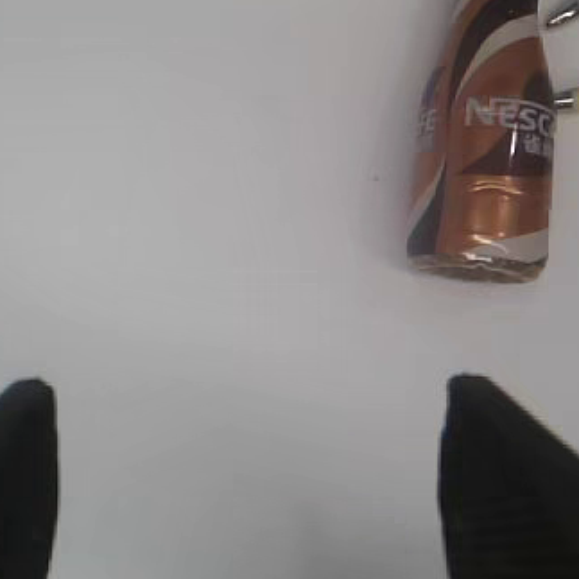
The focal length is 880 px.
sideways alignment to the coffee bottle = 9.8 centimetres right
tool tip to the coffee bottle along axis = 24.7 centimetres
